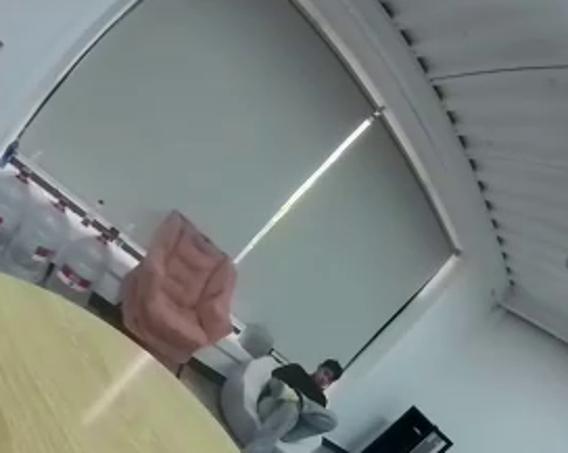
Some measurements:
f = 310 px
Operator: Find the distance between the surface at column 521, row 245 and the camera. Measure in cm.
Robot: 277.0 centimetres
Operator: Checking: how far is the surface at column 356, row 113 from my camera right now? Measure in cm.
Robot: 246.7 centimetres
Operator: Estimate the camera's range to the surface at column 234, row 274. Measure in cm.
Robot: 209.3 centimetres
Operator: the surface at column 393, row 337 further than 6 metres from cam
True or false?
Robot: false
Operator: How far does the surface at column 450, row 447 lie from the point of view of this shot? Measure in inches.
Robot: 88.3 inches
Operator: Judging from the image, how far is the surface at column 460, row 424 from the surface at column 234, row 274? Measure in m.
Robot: 2.598 metres
